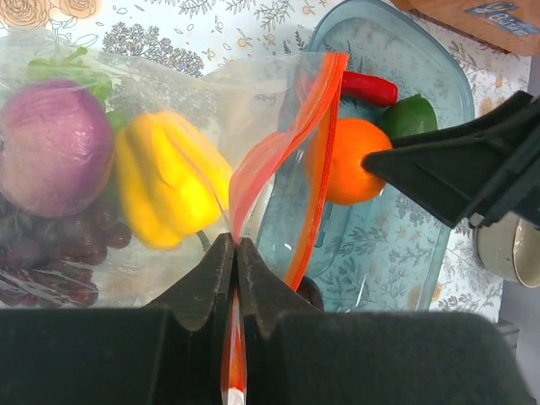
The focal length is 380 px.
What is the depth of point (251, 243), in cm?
13.2
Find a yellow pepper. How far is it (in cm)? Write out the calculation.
Pixel: (174, 175)
Endpoints: (132, 122), (200, 230)
Size in pixels = sqrt((200 - 132)^2 + (230 - 122)^2) = 128 px
True size ≈ 8.4 cm
Distance = focal length * true size / size in pixels = 380 * 8.4 / 128 = 24.9 cm
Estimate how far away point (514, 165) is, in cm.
24.1
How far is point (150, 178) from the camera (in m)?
0.24
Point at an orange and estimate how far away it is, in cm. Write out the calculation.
Pixel: (358, 138)
Endpoints: (354, 202), (365, 120)
Size in pixels = sqrt((365 - 354)^2 + (202 - 120)^2) = 83 px
True size ≈ 6.8 cm
Distance = focal length * true size / size in pixels = 380 * 6.8 / 83 = 31.1 cm
